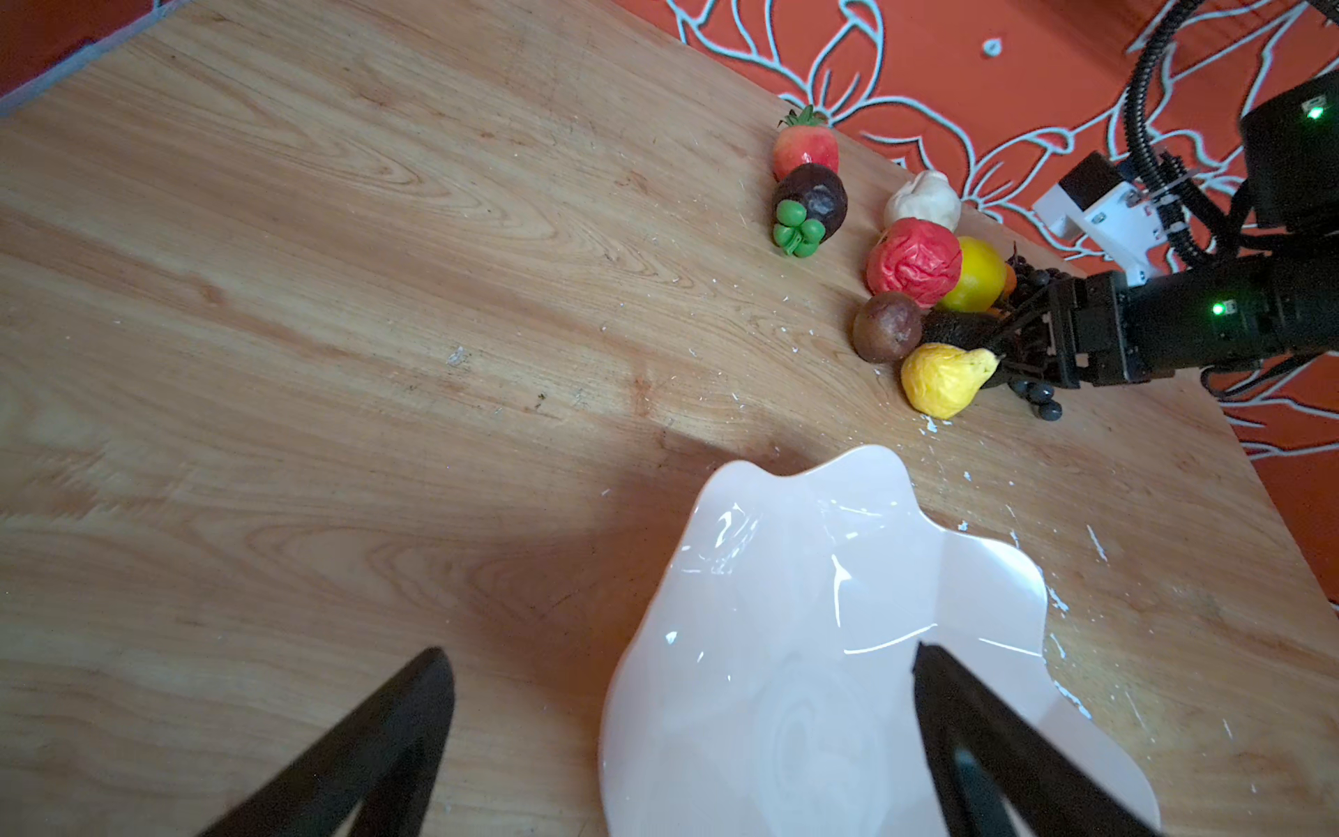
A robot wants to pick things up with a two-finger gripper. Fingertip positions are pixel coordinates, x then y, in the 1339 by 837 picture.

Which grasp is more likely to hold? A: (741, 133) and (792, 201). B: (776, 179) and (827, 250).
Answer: B

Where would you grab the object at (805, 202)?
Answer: [[764, 183], [841, 246]]

